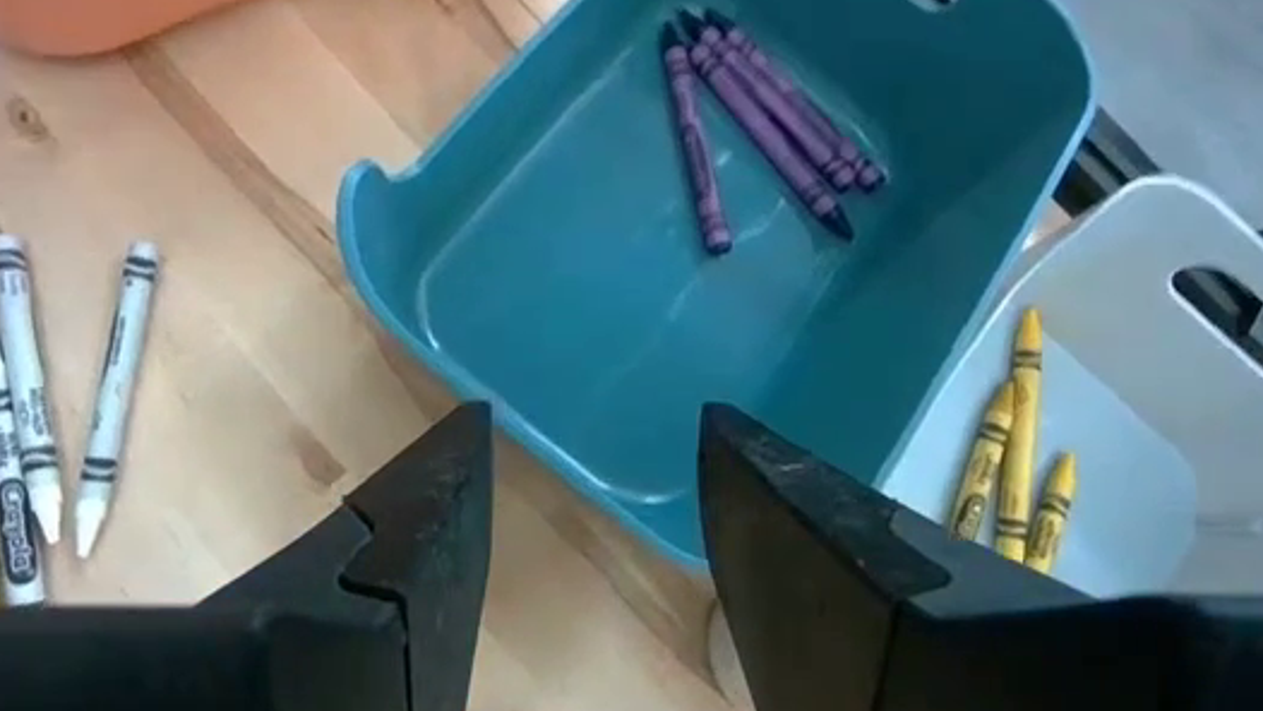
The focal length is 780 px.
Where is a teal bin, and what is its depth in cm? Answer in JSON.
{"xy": [738, 248], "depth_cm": 27.5}
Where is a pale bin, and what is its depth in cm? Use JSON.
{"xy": [1144, 368], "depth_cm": 27.1}
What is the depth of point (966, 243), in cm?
22.7
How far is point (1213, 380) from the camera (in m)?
0.256
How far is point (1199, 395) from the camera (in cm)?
26.2
